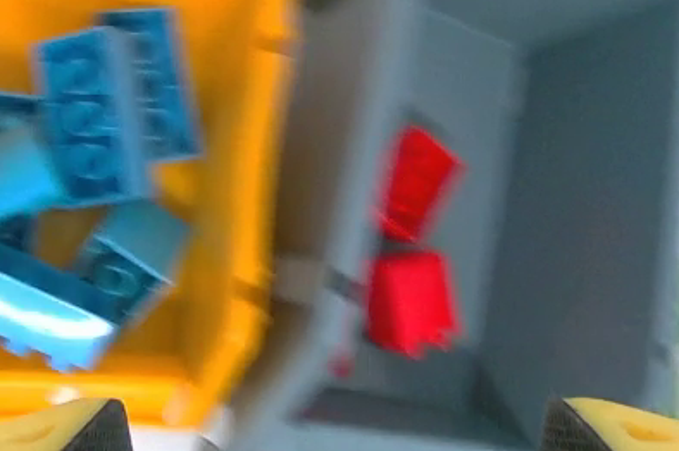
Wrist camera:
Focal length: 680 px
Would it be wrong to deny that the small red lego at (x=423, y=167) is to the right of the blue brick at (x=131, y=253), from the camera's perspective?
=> Yes
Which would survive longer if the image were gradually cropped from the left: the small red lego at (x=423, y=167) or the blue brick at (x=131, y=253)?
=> The small red lego
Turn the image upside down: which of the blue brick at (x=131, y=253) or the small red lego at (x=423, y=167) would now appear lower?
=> The small red lego
